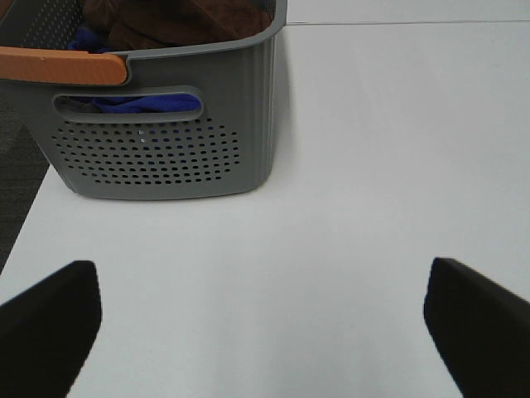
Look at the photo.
**Along the gripper's pointing direction, how far is the fingertip plane from the towel at pixel <191, 21> (centimetres)? A rough figure will do.**
About 41 cm, forward only.

**I'm aiming for the grey basket at pixel <166, 157>: left or right from here?**
From what I can see, left.

**Along the direction of approach, how far does the grey basket at pixel <166, 157> lie ahead of the tips (centimetres)? A rough figure will do.**
It's 27 cm.

